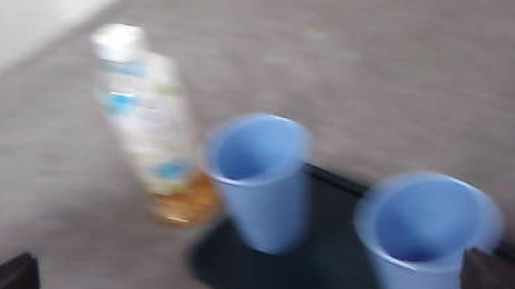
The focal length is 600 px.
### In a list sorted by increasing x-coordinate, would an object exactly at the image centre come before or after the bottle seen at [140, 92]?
After

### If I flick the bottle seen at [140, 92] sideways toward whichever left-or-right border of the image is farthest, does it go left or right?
Right

